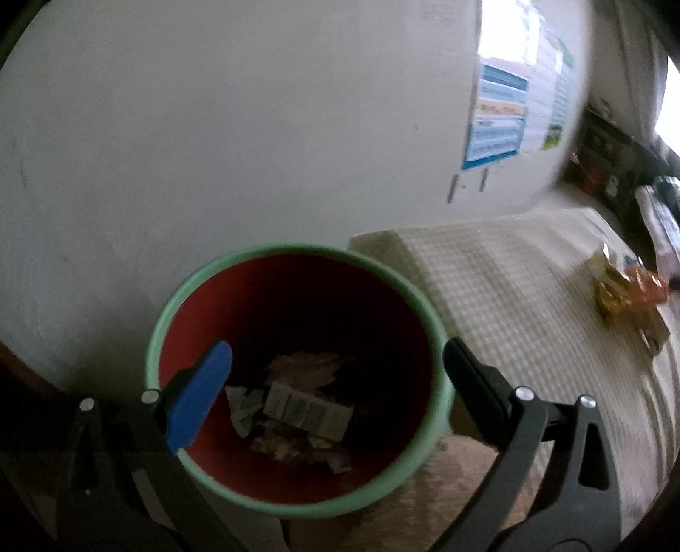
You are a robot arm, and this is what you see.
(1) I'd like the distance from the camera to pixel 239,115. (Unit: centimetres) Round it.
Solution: 25 centimetres
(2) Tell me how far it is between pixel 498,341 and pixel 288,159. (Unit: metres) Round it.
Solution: 0.33 metres
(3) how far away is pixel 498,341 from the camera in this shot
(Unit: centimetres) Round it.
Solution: 20 centimetres
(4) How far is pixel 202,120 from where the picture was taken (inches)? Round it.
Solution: 9 inches
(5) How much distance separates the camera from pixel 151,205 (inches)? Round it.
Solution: 10 inches
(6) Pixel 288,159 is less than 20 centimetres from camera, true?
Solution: no
